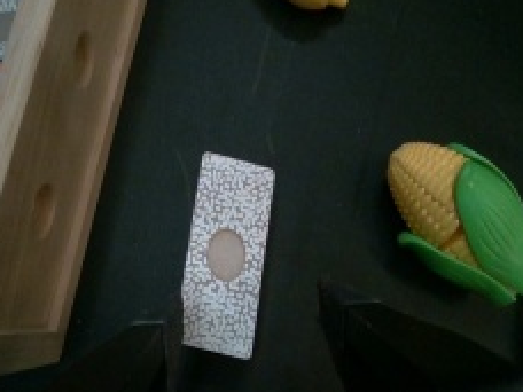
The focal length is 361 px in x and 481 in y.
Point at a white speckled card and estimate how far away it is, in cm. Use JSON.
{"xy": [226, 256], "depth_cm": 17.8}
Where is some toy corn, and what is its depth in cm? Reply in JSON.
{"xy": [466, 214], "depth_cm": 16.5}
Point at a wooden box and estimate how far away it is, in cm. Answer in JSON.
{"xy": [53, 159], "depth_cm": 15.0}
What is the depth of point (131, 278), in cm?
19.8
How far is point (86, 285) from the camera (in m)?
0.196
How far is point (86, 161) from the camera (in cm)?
17.7
